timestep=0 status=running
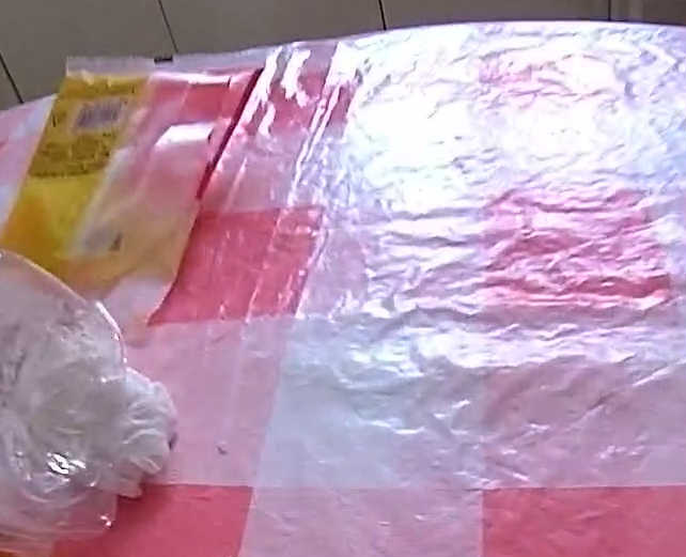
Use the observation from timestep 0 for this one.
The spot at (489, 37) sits 12.5 in from the camera.
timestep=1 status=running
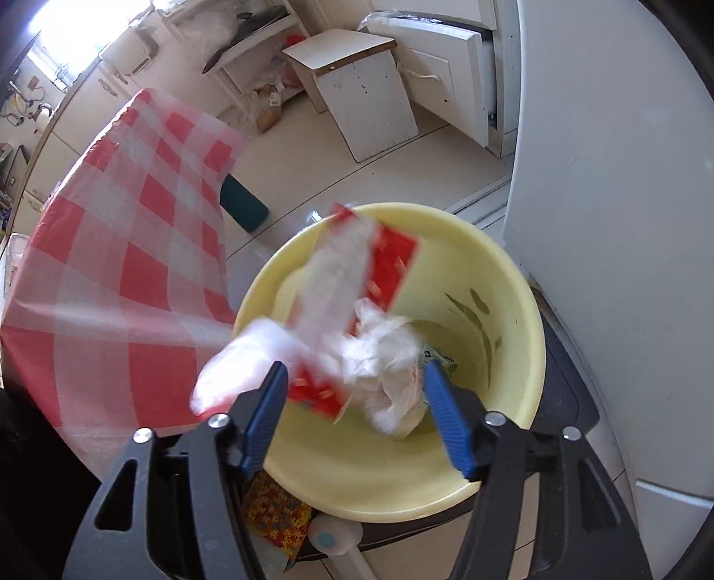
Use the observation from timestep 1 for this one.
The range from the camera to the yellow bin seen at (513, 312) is 6.1 in.
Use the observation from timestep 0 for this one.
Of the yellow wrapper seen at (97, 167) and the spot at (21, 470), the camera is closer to the spot at (21, 470).
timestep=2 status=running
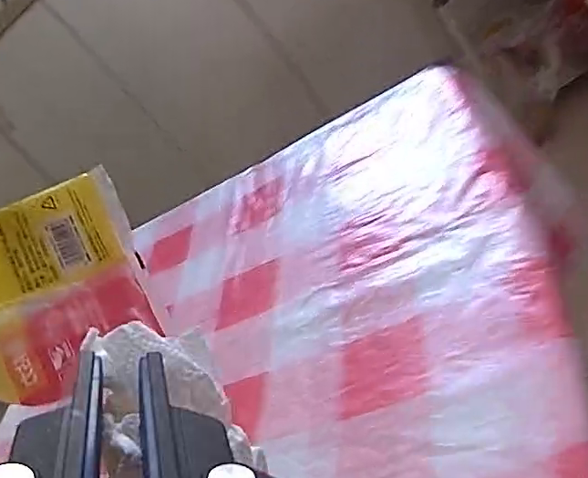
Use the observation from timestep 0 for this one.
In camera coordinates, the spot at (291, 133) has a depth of 11.0 in.
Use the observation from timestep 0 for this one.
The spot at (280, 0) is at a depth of 41.5 in.
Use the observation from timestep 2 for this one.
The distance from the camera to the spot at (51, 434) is 3.2 in.
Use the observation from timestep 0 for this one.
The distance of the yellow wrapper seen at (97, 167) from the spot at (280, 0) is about 35.7 in.
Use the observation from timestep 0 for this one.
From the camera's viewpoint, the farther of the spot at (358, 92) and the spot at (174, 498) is the spot at (358, 92).
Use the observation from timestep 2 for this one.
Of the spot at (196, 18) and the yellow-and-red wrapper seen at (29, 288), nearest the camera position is the yellow-and-red wrapper seen at (29, 288).
